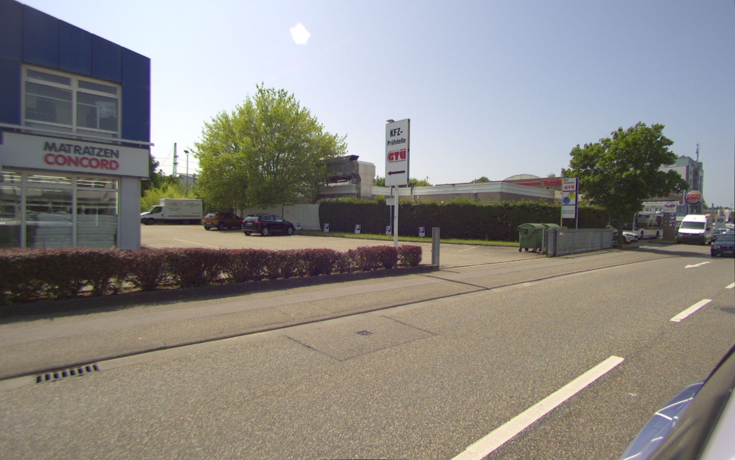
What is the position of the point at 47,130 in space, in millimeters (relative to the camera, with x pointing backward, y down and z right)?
(-10945, -2626, -9066)

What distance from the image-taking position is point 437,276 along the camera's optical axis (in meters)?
10.3

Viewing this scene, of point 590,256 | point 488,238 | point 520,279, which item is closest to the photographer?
point 520,279

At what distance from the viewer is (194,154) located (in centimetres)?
3695

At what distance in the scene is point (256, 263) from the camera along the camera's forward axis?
790 centimetres

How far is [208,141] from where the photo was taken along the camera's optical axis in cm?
3615

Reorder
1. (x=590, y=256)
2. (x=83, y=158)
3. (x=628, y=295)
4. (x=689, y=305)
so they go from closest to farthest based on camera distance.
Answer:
(x=689, y=305) < (x=628, y=295) < (x=83, y=158) < (x=590, y=256)

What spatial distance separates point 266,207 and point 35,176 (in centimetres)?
2178

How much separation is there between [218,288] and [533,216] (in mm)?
23489

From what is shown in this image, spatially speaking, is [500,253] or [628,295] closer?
[628,295]

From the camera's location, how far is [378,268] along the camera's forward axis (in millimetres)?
10995

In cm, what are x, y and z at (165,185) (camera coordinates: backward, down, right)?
(-4890, -497, -2542)

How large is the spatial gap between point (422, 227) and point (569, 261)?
1176cm

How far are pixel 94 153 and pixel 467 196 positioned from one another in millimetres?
26877

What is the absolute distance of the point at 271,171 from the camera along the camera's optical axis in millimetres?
33153

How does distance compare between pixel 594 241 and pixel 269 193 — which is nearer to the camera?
pixel 594 241

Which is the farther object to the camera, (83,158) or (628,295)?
(83,158)

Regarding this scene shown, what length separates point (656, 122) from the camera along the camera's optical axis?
24.8 m

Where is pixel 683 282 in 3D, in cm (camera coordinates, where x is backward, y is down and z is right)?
(-1068, 154, 902)

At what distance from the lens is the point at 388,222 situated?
30.2 metres

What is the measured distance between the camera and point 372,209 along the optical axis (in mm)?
30708

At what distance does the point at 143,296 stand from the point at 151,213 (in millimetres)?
40442

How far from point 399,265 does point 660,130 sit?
77.9 ft
